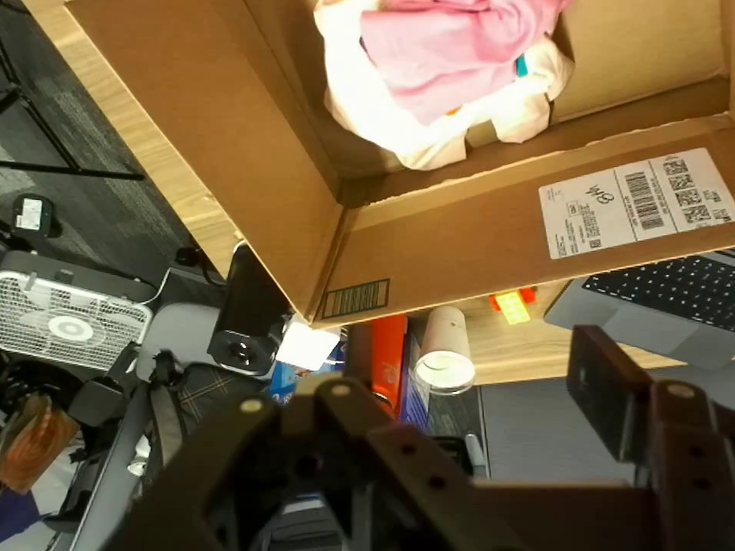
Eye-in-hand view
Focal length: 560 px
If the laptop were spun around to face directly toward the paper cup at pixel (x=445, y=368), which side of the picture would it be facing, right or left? left
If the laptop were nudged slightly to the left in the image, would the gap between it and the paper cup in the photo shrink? yes
